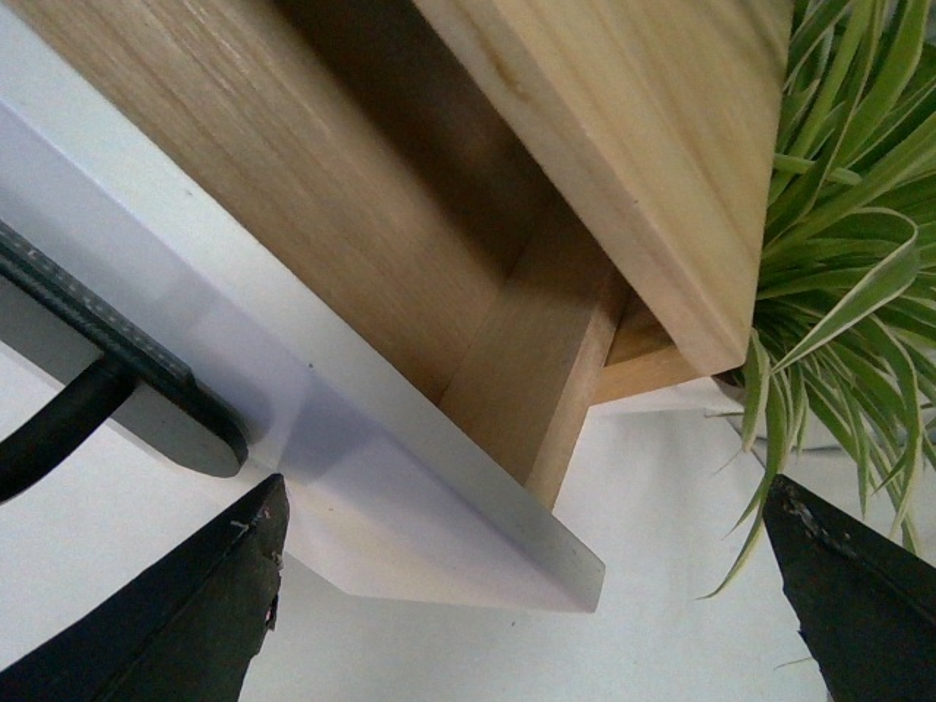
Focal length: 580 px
How far is the green plant @ x=848, y=236 in front of your fingers, counting only the gripper's forward direction? Measure in centimetres. -> 16.8 cm
lateral delta fingertips to the green plant @ x=848, y=236
Measure in centimetres. -> right by 15.6 cm
